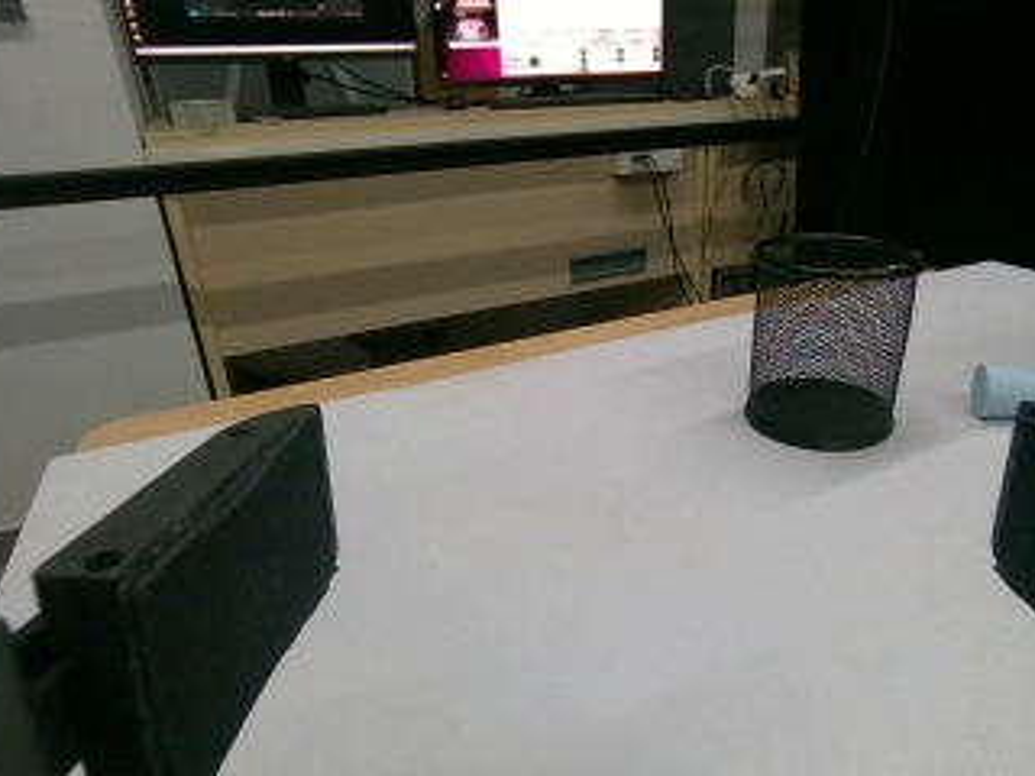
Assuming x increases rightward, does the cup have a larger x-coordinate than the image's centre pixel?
yes
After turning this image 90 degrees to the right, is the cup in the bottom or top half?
bottom
